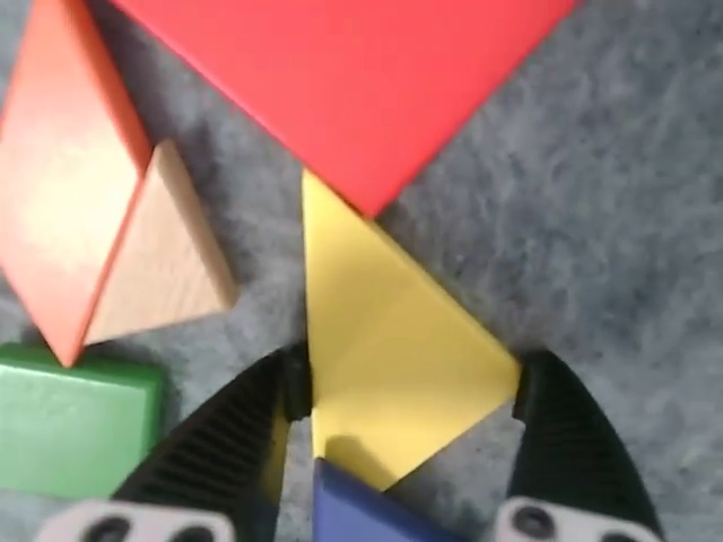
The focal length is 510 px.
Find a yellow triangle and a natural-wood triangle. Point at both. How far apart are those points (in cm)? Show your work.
Yellow triangle: at (385, 339), depth ≈ 10.8 cm
Natural-wood triangle: at (158, 259), depth ≈ 9.9 cm
Gap across the image ≈ 4.7 cm
Depth gap = 10.8 - 9.9 = 0.9 cm
Straight-line distance = sqrt(gap across the image^2 + depth gap^2) = sqrt(4.7^2 + 0.9^2) = 4.8 cm
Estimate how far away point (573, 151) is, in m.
0.10
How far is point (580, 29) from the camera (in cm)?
9.0
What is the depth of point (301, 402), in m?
0.11
